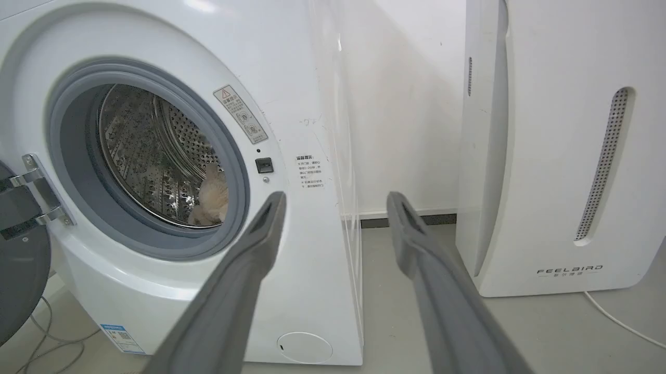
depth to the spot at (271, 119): 31.3 cm
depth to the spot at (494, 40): 42.5 cm
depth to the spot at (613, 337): 51.2 cm
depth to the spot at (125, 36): 30.5 cm
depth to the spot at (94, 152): 46.2 cm
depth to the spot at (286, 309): 46.8 cm
